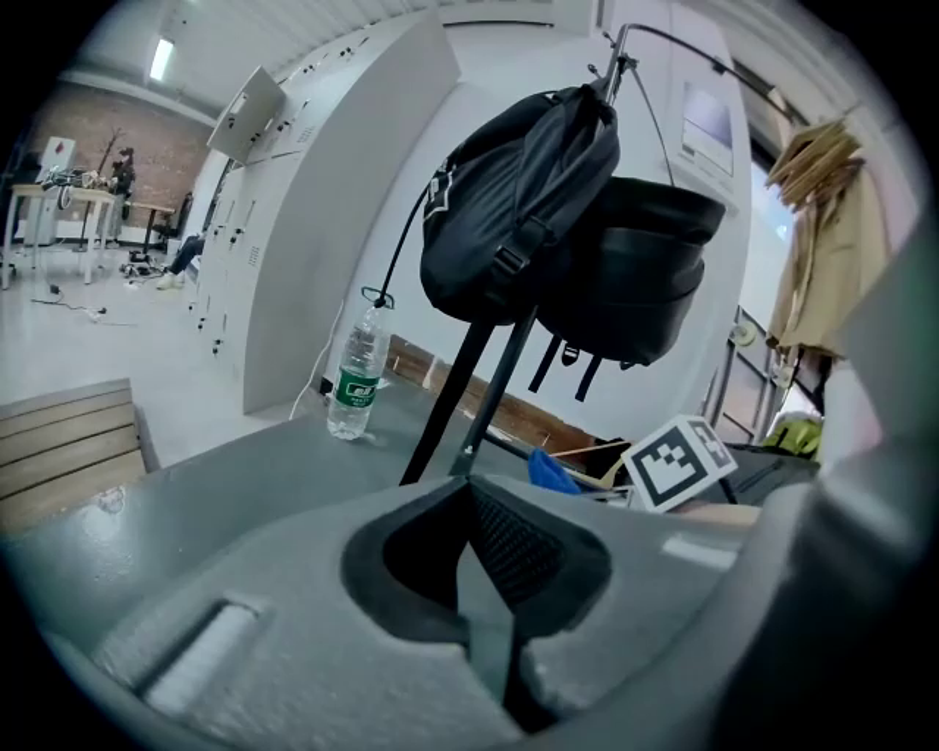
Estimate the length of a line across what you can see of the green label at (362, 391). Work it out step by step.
Real span ≈ 7.4 cm
Endpoints: (339, 386), (375, 394)
Apparent span = √((375 − 339)² + (394 − 386)²) = 37 px
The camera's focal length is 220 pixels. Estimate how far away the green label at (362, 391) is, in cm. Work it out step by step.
Distance = focal length × real span / apparent span = 220 × 7.4 / 37 = 44.0 cm
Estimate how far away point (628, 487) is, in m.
0.167
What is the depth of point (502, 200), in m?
0.219
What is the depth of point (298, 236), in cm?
56.6
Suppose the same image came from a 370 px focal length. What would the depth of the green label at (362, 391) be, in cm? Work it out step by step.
Distance = focal length × real span / apparent span = 370 × 7.4 / 37 = 74.0 cm
